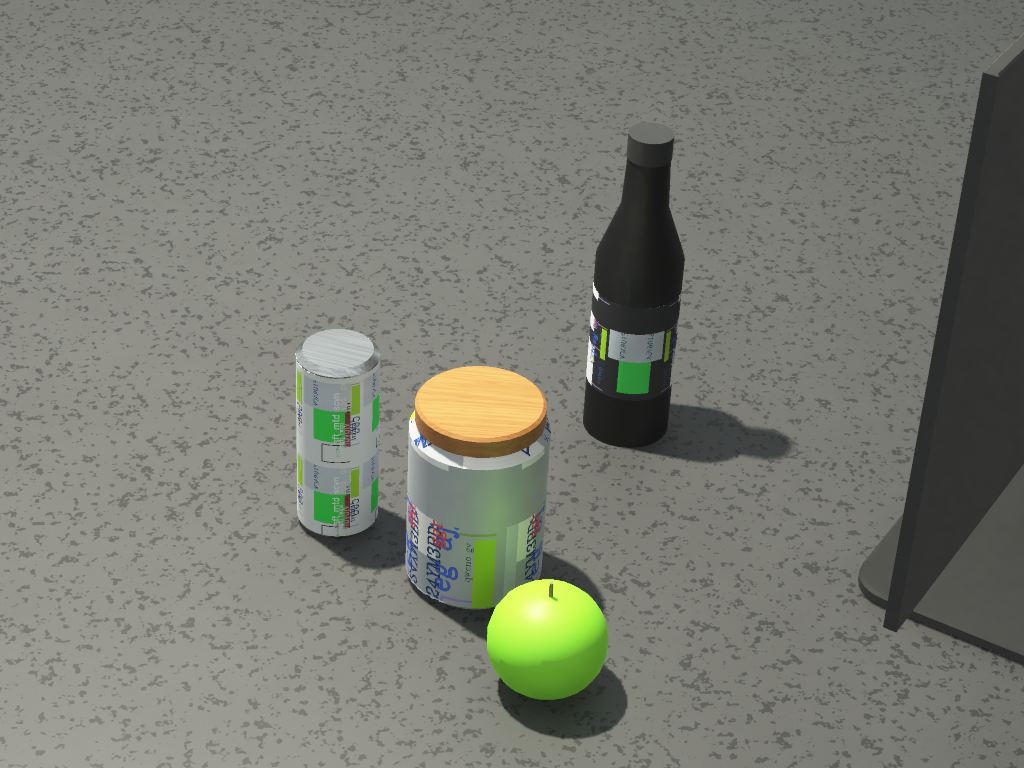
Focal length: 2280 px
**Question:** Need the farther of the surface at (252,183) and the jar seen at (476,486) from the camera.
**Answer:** The surface at (252,183).

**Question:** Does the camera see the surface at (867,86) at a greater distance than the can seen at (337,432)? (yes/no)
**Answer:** Yes.

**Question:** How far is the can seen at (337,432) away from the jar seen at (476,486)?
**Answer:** 0.11 m.

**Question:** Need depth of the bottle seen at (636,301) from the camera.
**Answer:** 1.52 m.

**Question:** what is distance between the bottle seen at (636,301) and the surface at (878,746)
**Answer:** 0.35 m.

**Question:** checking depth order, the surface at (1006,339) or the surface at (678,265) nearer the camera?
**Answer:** The surface at (1006,339).

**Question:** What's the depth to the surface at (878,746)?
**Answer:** 1.35 m.

